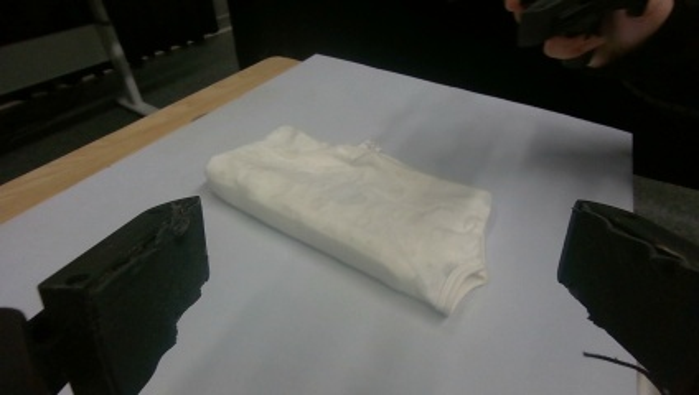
The distance between the lens and the cloth is 0.315m.
Physically, the cloth is about 0.255m in length.
